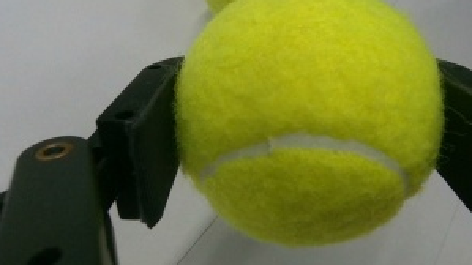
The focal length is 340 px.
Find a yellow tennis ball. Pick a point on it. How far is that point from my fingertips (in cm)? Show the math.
Where the fingertips would meet: pixel (294, 95), depth ~ 10.8 cm
Yellow tennis ball: pixel (308, 106), depth ~ 6.7 cm
Ahead = object depth - fingertip depth = 6.7 - 10.8 = -4.1 cm
Right of the fingertips ~ 0.1 cm
Down from the fingertips ~ 0.4 cm
Straight-line distance = sqrt(ahead**2 + right**2 + down**2) = sqrt((-4.1)**2 + 0.1**2 + 0.4**2) = 4.1 cm
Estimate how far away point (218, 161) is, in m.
0.077
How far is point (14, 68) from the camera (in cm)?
16.7
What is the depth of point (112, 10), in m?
0.198
